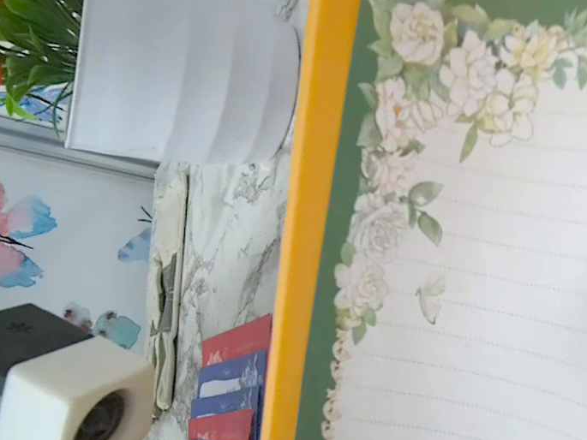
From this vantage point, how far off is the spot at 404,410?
15 centimetres
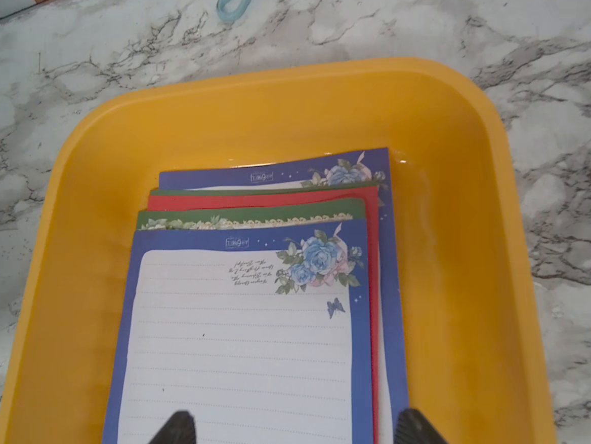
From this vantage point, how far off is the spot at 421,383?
19 centimetres
